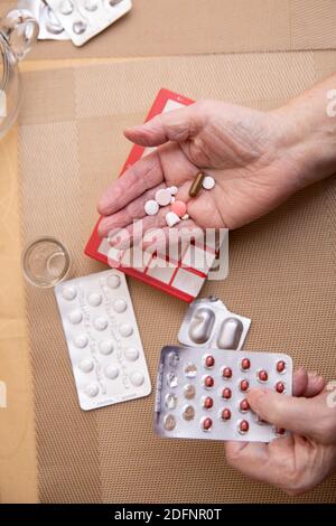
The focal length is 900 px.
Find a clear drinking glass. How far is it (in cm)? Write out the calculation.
Location: (46, 262)
Edges: (39, 287), (52, 237)
Apparent span = sqrt((52 - 39)^2 + (287 - 237)^2) = 52 px
Real span ≈ 4.0 cm
Depth = focal length * real span / apparent span = 900 * 4.0 / 52 = 69.2 cm
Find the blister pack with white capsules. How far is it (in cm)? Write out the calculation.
Location: (103, 339)
Edges: (87, 275), (117, 403)
Apparent span = sqrt((117 - 87)^2 + (403 - 275)^2) = 131 px
Real span ≈ 10.1 cm
Depth = focal length * real span / apparent span = 900 * 10.1 / 131 = 69.4 cm
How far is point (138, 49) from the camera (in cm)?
72.1
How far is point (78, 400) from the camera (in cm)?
69.3
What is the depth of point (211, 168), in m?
0.69
